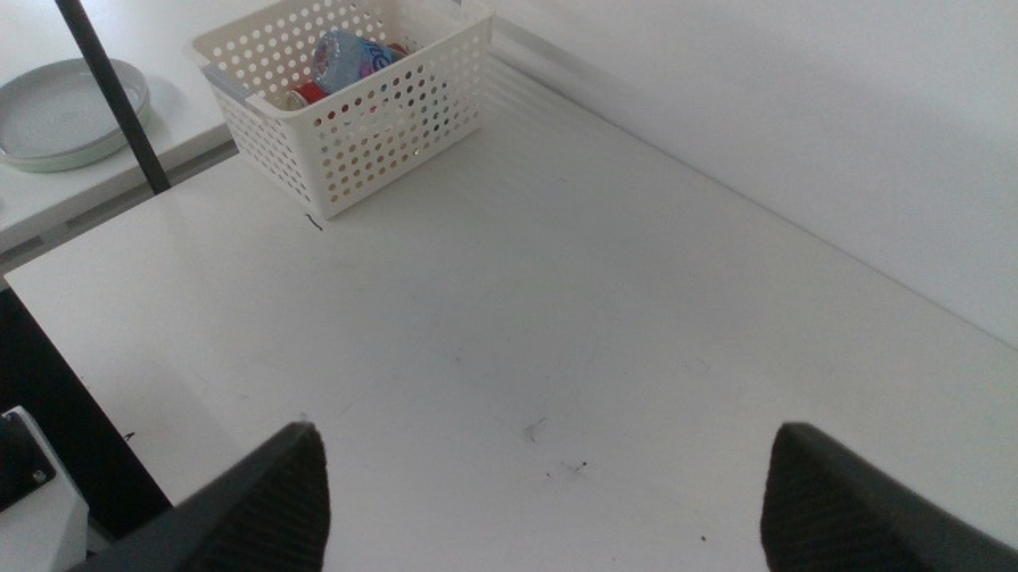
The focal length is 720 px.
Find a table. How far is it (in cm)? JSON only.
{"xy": [638, 318], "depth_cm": 68.4}
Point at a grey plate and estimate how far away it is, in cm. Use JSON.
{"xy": [72, 110], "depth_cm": 85.0}
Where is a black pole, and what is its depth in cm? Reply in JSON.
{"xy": [118, 104], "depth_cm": 68.5}
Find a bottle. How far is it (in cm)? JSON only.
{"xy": [345, 57], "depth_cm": 77.7}
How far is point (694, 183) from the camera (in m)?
0.81
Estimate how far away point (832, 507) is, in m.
0.10
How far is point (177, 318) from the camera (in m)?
0.68
